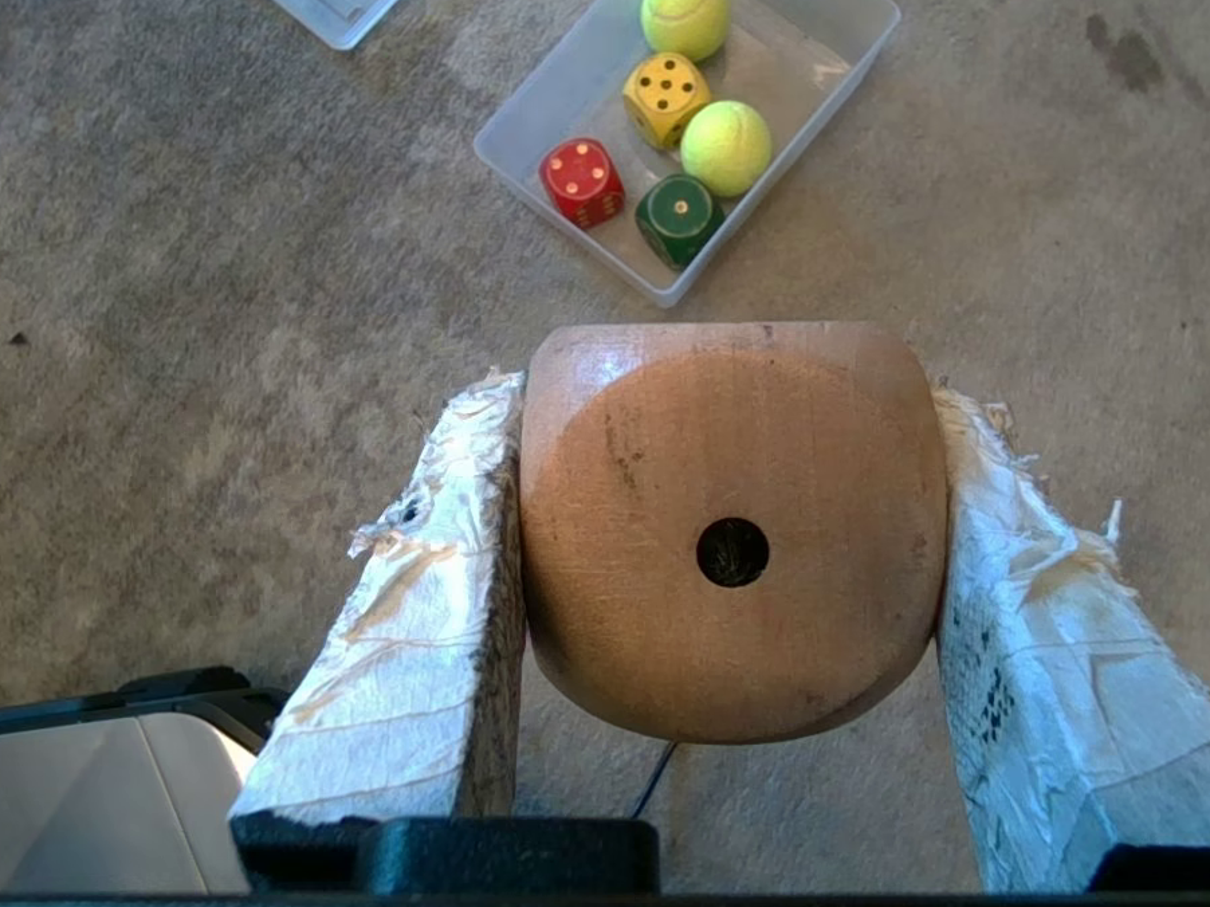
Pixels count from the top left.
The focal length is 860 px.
[request] Give me the width of the green die located at (678, 215), please. Give it in centimeters. Reply in plain English.
[reply] roughly 5.6 centimeters
[request] How far is the tray located at (814, 20) from where the picture was taken (centimeters)? Reply in plain English.
[reply] I'd estimate 63.5 centimeters.
